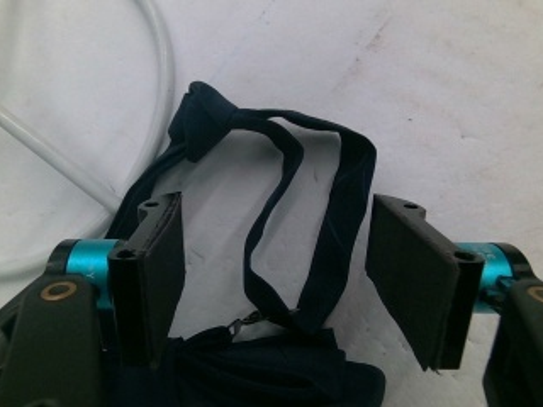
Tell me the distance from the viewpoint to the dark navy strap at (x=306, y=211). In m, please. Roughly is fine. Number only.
0.12
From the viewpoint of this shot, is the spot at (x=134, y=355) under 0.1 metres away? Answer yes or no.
Yes.
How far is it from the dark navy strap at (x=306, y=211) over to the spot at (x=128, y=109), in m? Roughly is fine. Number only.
0.08
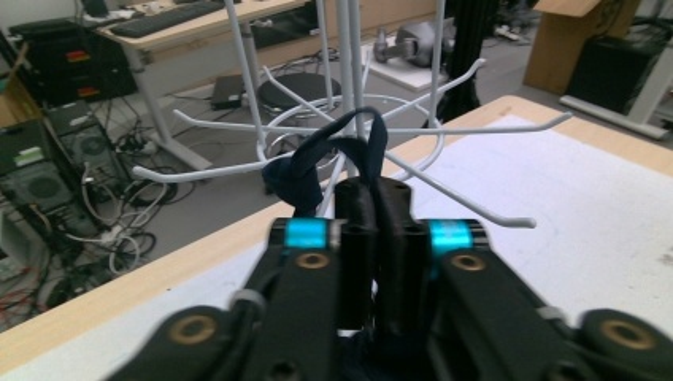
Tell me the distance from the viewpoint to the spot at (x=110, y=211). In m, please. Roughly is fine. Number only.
1.42
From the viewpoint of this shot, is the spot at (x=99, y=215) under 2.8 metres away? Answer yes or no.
Yes.
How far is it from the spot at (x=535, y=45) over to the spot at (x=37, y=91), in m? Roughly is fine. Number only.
3.01
